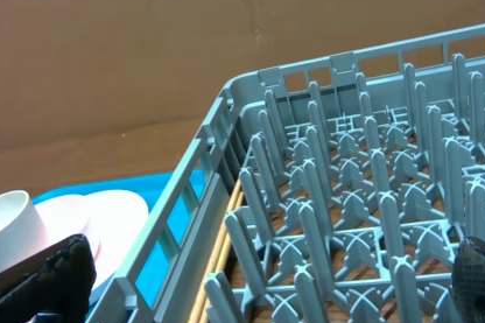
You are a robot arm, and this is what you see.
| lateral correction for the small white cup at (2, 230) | Left |
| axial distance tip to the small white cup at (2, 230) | 17.3 centimeters |
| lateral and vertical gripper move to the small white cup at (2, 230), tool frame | Left: 22.7 centimeters; down: 14.6 centimeters |
